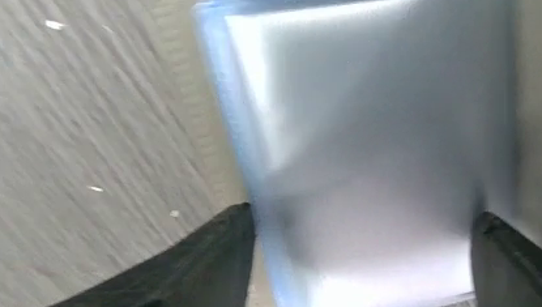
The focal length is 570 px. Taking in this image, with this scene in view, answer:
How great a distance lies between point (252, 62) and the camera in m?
0.125

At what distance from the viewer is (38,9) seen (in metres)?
0.150

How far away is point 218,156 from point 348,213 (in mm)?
42

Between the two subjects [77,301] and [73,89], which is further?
[73,89]

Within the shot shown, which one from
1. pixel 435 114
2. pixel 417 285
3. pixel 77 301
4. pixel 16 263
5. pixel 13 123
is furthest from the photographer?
pixel 16 263

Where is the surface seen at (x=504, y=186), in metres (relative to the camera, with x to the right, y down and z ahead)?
(0.058, 0.008, 0.133)

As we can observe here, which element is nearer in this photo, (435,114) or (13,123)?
(435,114)

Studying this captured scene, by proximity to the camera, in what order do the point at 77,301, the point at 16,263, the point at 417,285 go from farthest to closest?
the point at 16,263, the point at 417,285, the point at 77,301

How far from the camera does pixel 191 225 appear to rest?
17.7 cm

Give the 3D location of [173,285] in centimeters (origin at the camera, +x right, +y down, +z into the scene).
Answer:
(-1.5, 2.2, 9.7)

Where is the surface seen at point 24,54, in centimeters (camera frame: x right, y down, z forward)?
(-6.2, -2.5, 15.7)

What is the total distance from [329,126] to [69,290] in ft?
0.392

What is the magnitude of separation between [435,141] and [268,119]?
3.9cm

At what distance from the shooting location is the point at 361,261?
14.8cm

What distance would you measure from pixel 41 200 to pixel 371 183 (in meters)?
0.104

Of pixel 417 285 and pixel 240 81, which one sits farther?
pixel 417 285

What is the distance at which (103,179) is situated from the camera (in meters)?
0.174

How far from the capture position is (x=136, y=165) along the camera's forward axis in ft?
0.554

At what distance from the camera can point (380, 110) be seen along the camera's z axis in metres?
0.127

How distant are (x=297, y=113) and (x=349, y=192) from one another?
0.081 ft

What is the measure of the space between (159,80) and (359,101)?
0.182 feet

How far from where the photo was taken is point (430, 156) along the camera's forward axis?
13.1cm

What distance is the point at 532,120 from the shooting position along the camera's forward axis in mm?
119
